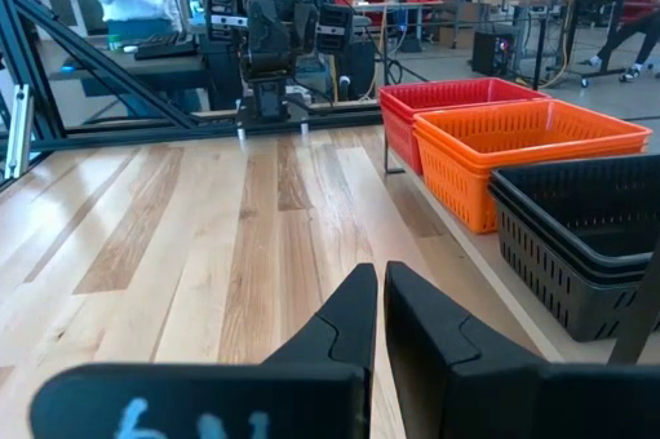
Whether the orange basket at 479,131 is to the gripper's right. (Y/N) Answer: Y
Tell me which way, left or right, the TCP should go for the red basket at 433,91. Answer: I'd say right.
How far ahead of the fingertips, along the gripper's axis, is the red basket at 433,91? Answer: 42.5 cm forward.
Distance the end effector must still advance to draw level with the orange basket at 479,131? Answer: That'd be 33.0 cm.
